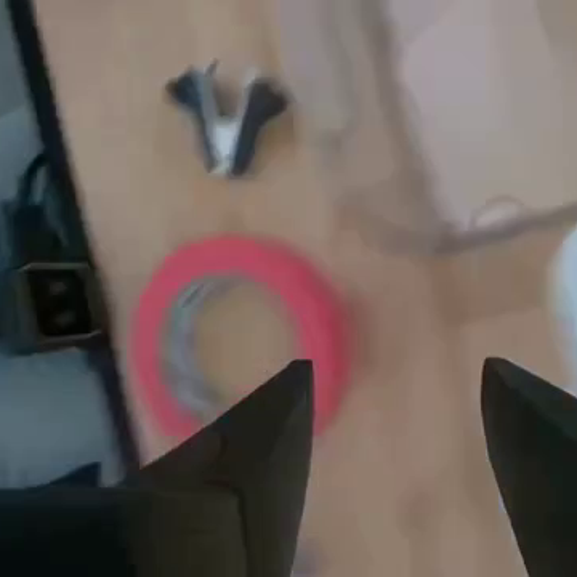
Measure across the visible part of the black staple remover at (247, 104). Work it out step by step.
Physical size ≈ 4.7 cm
Edge pixels: (201, 129), (280, 87)
Size in pixels = √((280 − 201)² + (129 − 87)²) = 89 px
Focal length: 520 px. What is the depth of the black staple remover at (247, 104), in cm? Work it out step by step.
Distance = focal length × physical size / size in pixels = 520 × 4.7 / 89 = 27.5 cm
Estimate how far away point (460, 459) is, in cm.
25.7
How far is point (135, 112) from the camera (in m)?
0.305
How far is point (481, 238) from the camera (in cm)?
24.7
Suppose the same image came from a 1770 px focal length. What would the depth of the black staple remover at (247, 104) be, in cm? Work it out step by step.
Distance = focal length × physical size / size in pixels = 1770 × 4.7 / 89 = 93.5 cm
